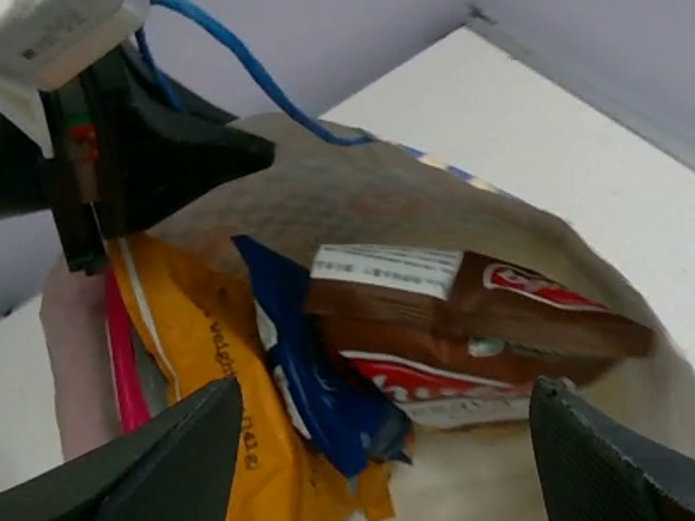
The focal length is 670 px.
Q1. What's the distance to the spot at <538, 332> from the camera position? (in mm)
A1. ~302 mm

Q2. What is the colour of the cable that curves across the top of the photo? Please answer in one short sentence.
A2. The cable is blue.

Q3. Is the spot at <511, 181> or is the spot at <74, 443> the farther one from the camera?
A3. The spot at <511, 181>

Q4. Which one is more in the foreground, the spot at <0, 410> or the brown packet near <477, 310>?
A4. The brown packet near <477, 310>

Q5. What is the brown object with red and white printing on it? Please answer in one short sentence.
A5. It is a sealed packet, apparently of a snack or sweet.

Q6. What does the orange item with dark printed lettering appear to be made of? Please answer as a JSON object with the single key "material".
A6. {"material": "flexible plastic"}

